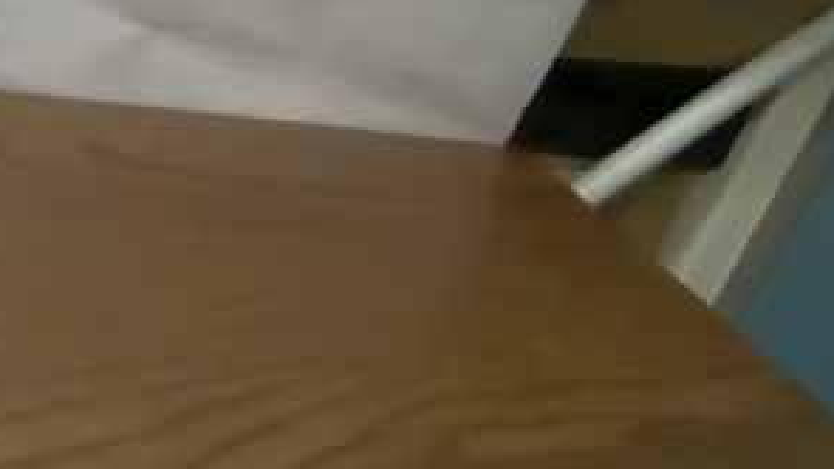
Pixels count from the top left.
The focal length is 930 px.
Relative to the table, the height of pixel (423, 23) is 3.7 in.
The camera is 9.9 in above the table.
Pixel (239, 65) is 1.6 in above the table.
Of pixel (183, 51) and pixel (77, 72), pixel (183, 51) is higher.
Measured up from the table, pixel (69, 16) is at 2.3 in.
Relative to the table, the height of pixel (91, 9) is 2.6 in.
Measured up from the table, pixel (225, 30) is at 2.6 in.
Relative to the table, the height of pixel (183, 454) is 0.0 in.
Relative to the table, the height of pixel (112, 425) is 0.0 in.
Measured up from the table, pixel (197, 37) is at 2.3 in.
